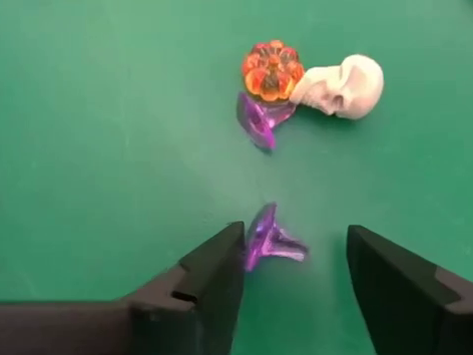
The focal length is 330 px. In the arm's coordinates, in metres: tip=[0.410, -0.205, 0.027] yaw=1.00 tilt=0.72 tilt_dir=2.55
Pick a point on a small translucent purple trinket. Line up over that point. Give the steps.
Small translucent purple trinket: pixel (271, 241)
Where the gripper would land: (297, 239)
Error right in the image ≈ -0.009 m
Error up in the image ≈ 0.000 m
Image right, in the arm's axes = (cos(yaw), sin(yaw)) = (cos(1.00), sin(1.00)) = (0.540, 0.841)
Image up, in the arm's axes = (-sin(yaw), cos(yaw)) = (-0.841, 0.540)
Move = error right × image right + error up × image up = -0.009 × (0.540, 0.841) + 0.000 × (-0.841, 0.540) = (-0.005, -0.008) m
Goal = tip + move = (0.410, -0.205) + (-0.005, -0.008) = (0.405, -0.213) m
Length of the move = √((-0.005)² + (-0.008)²) = 0.009 m
Lined up before moving (within 0.02 m)? 0.009 < 0.02, so yes
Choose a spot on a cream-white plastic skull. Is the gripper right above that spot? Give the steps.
Cream-white plastic skull: pixel (346, 86)
Where the gripper would land: (297, 239)
Error right in the image ≈ 0.017 m
Error up in the image ≈ 0.051 m
Image right, in the arm's axes = (cos(yaw), sin(yaw)) = (cos(1.00), sin(1.00)) = (0.540, 0.841)
Image up, in the arm's axes = (-sin(yaw), cos(yaw)) = (-0.841, 0.540)
Move = error right × image right + error up × image up = 0.017 × (0.540, 0.841) + 0.051 × (-0.841, 0.540) = (-0.034, 0.042) m
Goal = tip + move = (0.410, -0.205) + (-0.034, 0.042) = (0.376, -0.163) m
Length of the move = √((-0.034)² + 0.042²) = 0.054 m
Lined up (within 0.02 m)? 0.054 ≥ 0.02, so no
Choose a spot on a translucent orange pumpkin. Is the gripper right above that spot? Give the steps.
Translucent orange pumpkin: pixel (273, 67)
Where the gripper would land: (297, 239)
Error right in the image ≈ -0.008 m
Error up in the image ≈ 0.065 m
Image right, in the arm's axes = (cos(yaw), sin(yaw)) = (cos(1.00), sin(1.00)) = (0.540, 0.841)
Image up, in the arm's axes = (-sin(yaw), cos(yaw)) = (-0.841, 0.540)
Move = error right × image right + error up × image up = -0.008 × (0.540, 0.841) + 0.065 × (-0.841, 0.540) = (-0.059, 0.028) m
Goal = tip + move = (0.410, -0.205) + (-0.059, 0.028) = (0.351, -0.177) m
Length of the move = √((-0.059)² + 0.028²) = 0.065 m
Lined up (within 0.02 m)? 0.065 ≥ 0.02, so no
